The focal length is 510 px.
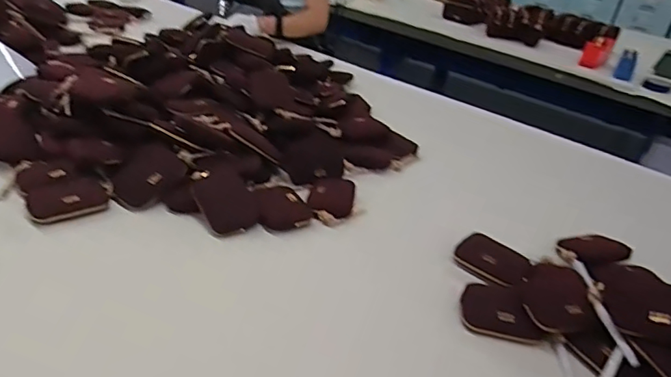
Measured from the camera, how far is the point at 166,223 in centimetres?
83.1

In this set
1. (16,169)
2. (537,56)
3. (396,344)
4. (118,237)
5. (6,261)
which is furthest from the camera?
(537,56)

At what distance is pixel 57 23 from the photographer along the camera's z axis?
154.8 cm

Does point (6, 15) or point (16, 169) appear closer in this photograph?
point (16, 169)

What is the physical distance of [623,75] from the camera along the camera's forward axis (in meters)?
2.269

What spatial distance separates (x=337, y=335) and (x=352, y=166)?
0.454 m

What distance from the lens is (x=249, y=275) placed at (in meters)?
0.793

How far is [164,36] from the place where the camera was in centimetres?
141.4

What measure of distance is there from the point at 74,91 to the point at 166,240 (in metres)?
0.421

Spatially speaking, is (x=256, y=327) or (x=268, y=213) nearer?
(x=256, y=327)

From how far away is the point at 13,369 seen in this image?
586mm

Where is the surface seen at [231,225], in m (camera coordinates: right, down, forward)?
(-0.170, 0.060, 0.832)

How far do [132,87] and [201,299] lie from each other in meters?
0.486

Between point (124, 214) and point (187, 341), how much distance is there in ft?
0.848

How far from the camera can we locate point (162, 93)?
1050 millimetres

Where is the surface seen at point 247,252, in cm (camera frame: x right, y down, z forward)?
(-14.1, 10.3, 81.5)

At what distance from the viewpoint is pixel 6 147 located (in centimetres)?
93.9

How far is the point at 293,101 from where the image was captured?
3.638 feet

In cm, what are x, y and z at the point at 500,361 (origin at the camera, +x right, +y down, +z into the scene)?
(21.0, 22.1, 64.8)

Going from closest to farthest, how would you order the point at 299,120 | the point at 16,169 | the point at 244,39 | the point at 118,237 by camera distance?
1. the point at 118,237
2. the point at 16,169
3. the point at 299,120
4. the point at 244,39

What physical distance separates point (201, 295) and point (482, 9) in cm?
246.1

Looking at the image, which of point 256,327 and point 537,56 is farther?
point 537,56

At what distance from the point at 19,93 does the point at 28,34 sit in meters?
0.428
